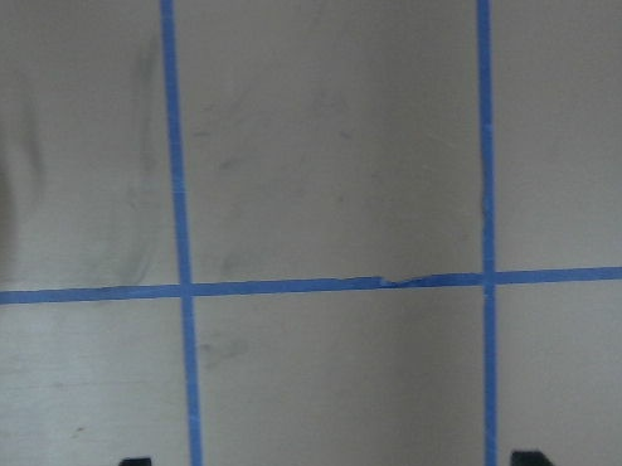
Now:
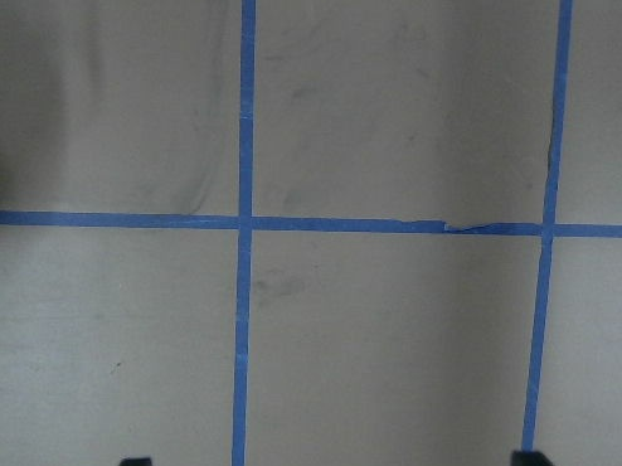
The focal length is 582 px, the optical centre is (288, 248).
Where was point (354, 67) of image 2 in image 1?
[278, 136]
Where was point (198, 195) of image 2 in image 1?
[140, 268]
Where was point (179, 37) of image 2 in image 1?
[110, 123]
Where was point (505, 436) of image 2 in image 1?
out of view
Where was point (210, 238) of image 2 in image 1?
[155, 307]
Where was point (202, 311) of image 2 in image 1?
[152, 376]
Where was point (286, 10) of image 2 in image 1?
[208, 89]
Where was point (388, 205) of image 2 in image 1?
[323, 265]
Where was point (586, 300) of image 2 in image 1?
[536, 346]
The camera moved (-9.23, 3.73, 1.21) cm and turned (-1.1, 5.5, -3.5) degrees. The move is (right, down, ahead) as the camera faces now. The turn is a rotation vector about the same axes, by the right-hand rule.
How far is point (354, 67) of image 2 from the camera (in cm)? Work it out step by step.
Match in image 1: (278, 136)
Lens distortion: small
With the camera's turn undone = (278, 136) rotated by (1.1, -5.5, 3.5) degrees = (229, 122)
Disparity in x = 229 − 354 = -125 px
Pixels from centre = 229 − 288 = -59 px
Depth = (focal length × move right − pixels from centre × move ahead) ÷ disparity = (582 × (-9.23) − (-59) × 1.21) ÷ (-125) = (-5371.86 − (-71.39)) ÷ (-125) = -5300.47 ÷ (-125) = 42.4 cm
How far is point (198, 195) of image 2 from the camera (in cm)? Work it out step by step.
Match in image 1: (140, 268)
Lens distortion: small
With the camera's turn undone = (140, 268) rotated by (1.1, -5.5, 3.5) degrees = (78, 246)
Disparity in x = 78 − 198 = -120 px
Pixels from centre = 78 − 288 = -210 px
Depth = (focal length × move right − pixels from centre × move ahead) ÷ disparity = (582 × (-9.23) − (-210) × 1.21) ÷ (-120) = (-5371.86 − (-254.1)) ÷ (-120) = -5117.76 ÷ (-120) = 42.6 cm
